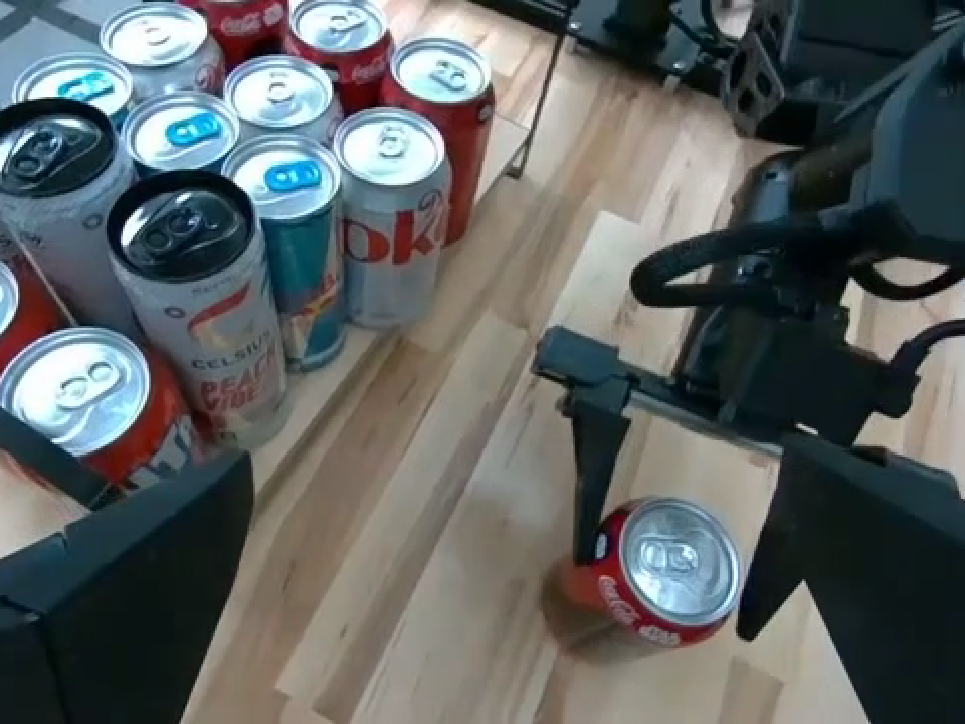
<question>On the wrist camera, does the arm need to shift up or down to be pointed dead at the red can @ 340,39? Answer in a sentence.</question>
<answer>For the fingers to point right at the red can @ 340,39, the wrist-cam view says move up.</answer>
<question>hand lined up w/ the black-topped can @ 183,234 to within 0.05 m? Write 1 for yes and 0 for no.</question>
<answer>0</answer>
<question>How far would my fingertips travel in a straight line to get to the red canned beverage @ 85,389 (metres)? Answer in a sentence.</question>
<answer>The gap between the jaw tips and the red canned beverage @ 85,389 is about 0.192 m.</answer>
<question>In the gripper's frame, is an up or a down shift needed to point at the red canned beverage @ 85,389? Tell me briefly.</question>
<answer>Move down.</answer>
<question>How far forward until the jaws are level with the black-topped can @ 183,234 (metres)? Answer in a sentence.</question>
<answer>The forward offset of the black-topped can @ 183,234 from the gripper's fingertips along the approach axis is 0.146 m.</answer>
